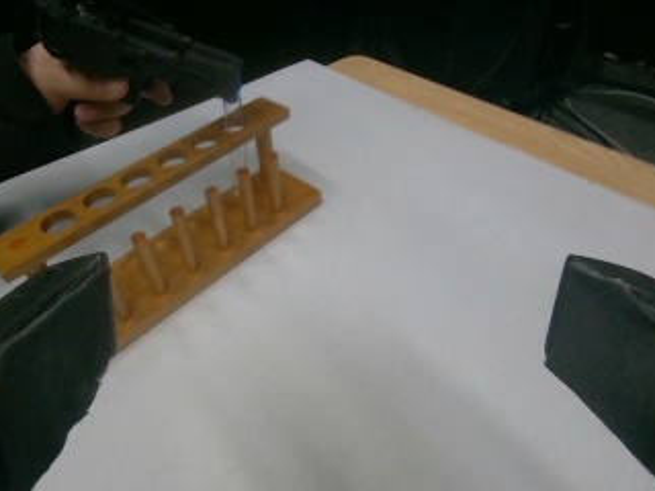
Work out how far the spot at (621, 82) is from the camera's viewpoint.
(a) 5355 mm
(b) 1815 mm
(c) 3118 mm

b

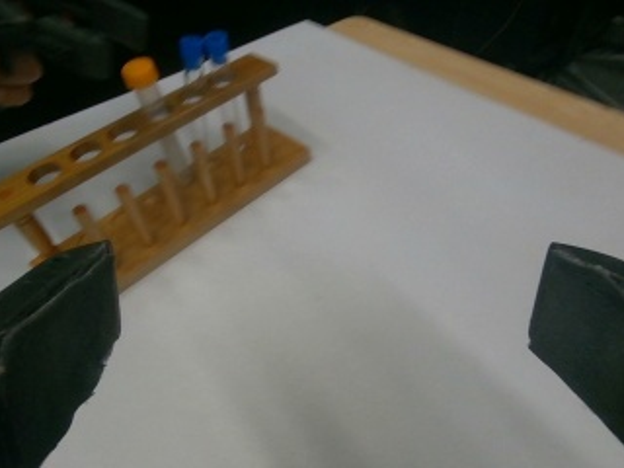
Work out how far the spot at (457, 377) is from the camera's viewpoint.
(a) 251 mm
(b) 168 mm

a

